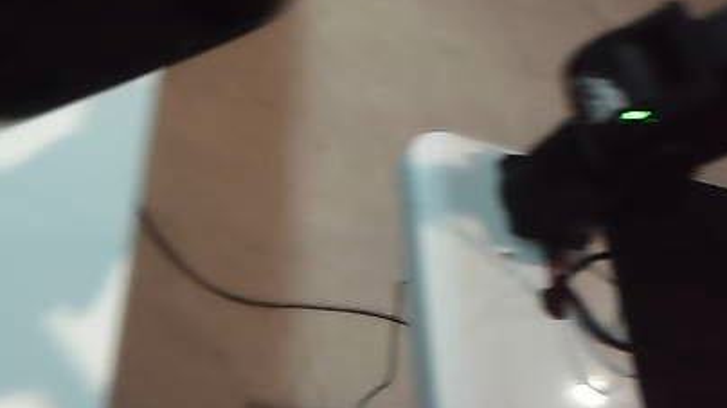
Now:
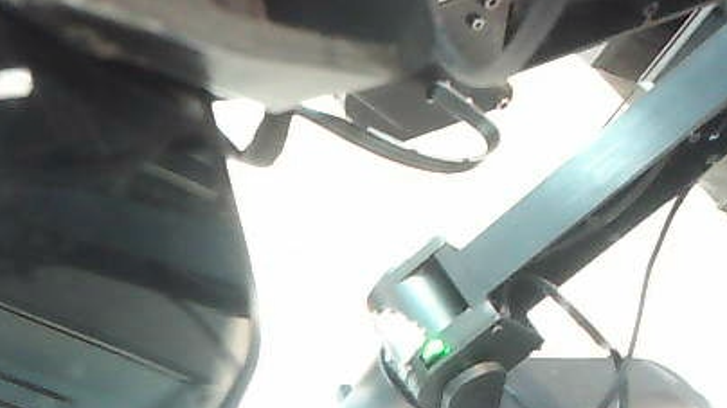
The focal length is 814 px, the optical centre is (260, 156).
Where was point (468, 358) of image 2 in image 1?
[676, 132]
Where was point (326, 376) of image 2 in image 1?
[494, 142]
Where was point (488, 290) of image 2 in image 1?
[719, 64]
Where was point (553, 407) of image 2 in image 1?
[724, 230]
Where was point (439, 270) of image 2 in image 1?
[669, 35]
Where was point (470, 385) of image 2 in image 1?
[669, 160]
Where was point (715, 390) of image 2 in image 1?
out of view
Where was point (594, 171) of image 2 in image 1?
out of view
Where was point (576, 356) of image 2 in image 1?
out of view
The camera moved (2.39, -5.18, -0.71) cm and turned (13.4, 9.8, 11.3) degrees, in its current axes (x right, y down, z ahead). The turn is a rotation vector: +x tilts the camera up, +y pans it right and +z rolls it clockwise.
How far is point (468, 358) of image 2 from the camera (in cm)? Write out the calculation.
Same point in image 1: (676, 132)
Lens distortion: small
Corrected for the turn = (676, 132) rotated by (-13.4, -9.8, -11.3) degrees = (523, 255)
Parallax in y = 255 − 358 = -103 px
Pixels from centre = 255 − 156 = 99 px
Depth = (focal length × move down − pixels from centre × move ahead) ÷ parallax = (814 × (-5.18) − 99 × (-0.71)) ÷ (-103) = (-4216.52 − (-70.29)) ÷ (-103) = -4146.23 ÷ (-103) = 40.3 cm
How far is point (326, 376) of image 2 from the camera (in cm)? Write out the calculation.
Same point in image 1: (494, 142)
Lens distortion: small
Corrected for the turn = (494, 142) rotated by (-13.4, -9.8, -11.3) degrees = (364, 300)
Parallax in y = 300 − 376 = -76 px
Pixels from centre = 300 − 156 = 144 px
Depth = (focal length × move down − pixels from centre × move ahead) ÷ parallax = (814 × (-5.18) − 144 × (-0.71)) ÷ (-76) = (-4216.52 − (-102.24)) ÷ (-76) = -4114.28 ÷ (-76) = 54.1 cm
